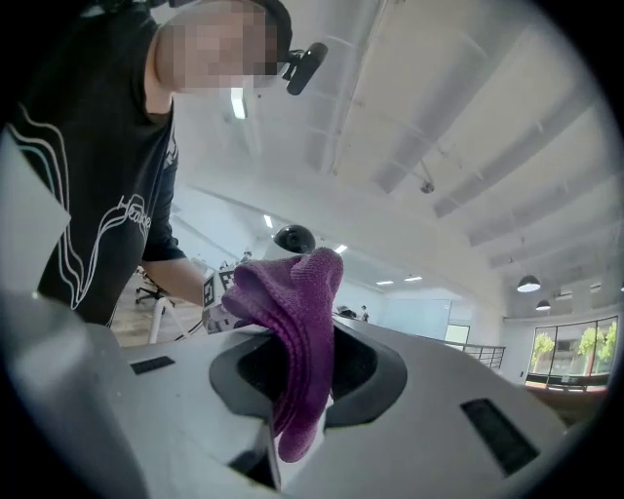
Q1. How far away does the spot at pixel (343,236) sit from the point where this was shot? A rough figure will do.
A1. 2.77 meters or so.

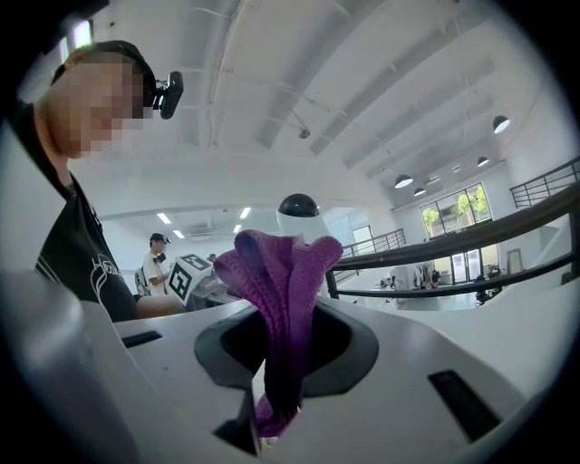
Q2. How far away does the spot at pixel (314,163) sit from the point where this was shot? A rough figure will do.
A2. 3.78 meters or so.

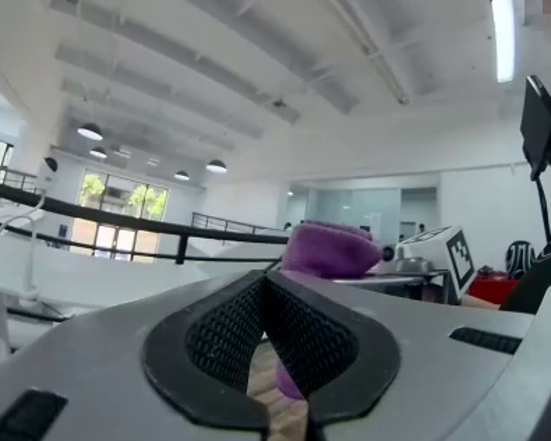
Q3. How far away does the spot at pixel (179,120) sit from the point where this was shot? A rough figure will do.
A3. 5.50 meters or so.

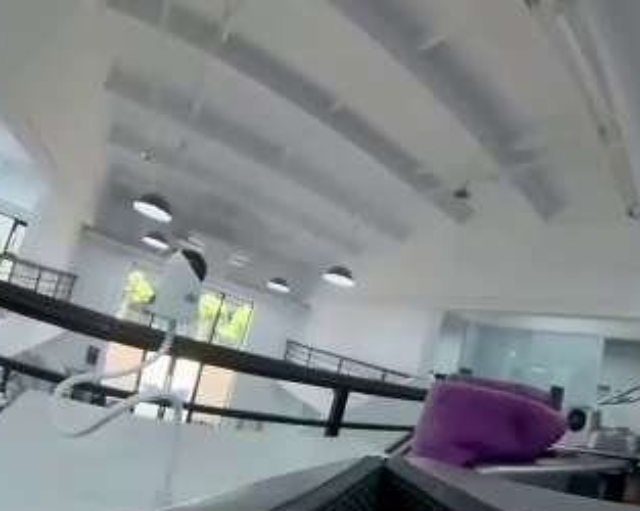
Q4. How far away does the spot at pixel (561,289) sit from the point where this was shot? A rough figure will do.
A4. 3.52 meters or so.

